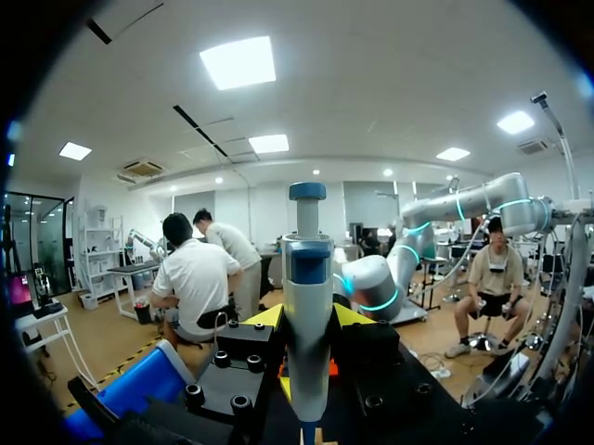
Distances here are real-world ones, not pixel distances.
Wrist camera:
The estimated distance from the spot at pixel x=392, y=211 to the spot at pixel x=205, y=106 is 17.8 feet.
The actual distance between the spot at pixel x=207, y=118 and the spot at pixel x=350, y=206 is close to 14.4 feet.
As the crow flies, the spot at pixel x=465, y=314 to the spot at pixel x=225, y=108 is 10.4 feet.
